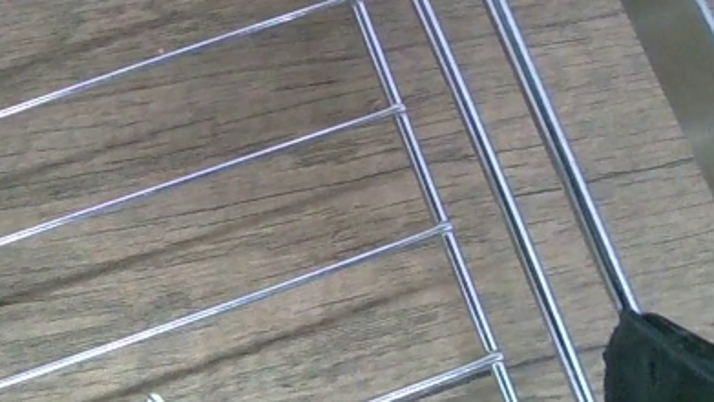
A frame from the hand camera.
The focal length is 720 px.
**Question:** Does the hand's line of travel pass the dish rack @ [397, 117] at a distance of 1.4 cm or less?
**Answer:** No

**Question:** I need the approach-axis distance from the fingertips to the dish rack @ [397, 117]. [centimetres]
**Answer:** 8.2 cm

